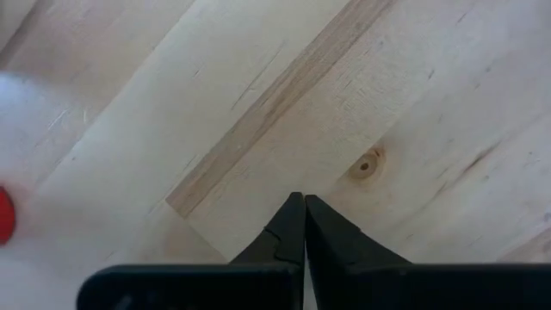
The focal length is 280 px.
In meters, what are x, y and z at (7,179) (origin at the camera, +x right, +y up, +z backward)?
(-0.112, -0.009, -0.114)

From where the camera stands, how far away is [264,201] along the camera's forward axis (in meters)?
0.102

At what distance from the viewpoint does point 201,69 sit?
99mm

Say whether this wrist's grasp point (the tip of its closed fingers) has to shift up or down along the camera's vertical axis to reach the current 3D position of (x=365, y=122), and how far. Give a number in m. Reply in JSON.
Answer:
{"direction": "up", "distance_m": 0.031}

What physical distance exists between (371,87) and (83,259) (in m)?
0.132

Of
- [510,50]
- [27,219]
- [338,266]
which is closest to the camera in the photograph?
[338,266]

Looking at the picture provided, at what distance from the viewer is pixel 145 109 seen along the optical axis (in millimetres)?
103

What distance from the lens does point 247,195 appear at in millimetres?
103

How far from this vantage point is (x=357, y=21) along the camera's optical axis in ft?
0.298

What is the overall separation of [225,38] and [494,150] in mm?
98

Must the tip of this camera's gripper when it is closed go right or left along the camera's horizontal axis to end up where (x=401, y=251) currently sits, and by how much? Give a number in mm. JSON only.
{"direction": "right", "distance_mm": 33}

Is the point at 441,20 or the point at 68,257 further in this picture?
the point at 68,257

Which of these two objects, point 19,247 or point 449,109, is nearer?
point 449,109

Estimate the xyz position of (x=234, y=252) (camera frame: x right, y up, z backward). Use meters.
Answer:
(-0.017, -0.036, -0.106)

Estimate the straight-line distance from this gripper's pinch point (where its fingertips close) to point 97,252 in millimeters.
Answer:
87

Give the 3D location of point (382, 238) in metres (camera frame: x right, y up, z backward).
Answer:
(0.037, -0.029, -0.098)

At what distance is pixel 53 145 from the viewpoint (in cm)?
10.9

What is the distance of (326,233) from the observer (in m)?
0.073

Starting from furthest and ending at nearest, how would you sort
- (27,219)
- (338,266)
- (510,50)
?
1. (27,219)
2. (510,50)
3. (338,266)

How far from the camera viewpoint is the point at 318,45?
0.306ft

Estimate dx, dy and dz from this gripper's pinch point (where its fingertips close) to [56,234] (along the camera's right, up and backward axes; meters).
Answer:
(-0.102, -0.013, -0.005)

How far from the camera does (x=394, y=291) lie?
0.039m

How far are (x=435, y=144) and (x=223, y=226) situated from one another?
0.264ft

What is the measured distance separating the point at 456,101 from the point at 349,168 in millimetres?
41

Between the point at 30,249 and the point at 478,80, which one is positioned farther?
the point at 30,249

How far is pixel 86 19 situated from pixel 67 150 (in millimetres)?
50

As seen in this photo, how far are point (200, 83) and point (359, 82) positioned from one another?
0.056 metres
